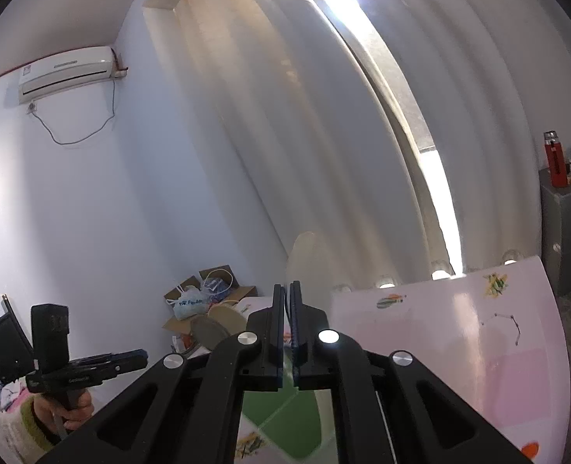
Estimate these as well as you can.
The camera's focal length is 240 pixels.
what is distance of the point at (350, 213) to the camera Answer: I'd estimate 114.5 cm.
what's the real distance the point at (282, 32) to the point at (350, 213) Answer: Close to 98.1 cm.
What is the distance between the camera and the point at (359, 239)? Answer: That's 117.3 cm.
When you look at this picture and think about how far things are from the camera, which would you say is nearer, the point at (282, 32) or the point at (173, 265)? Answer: That would be the point at (282, 32).
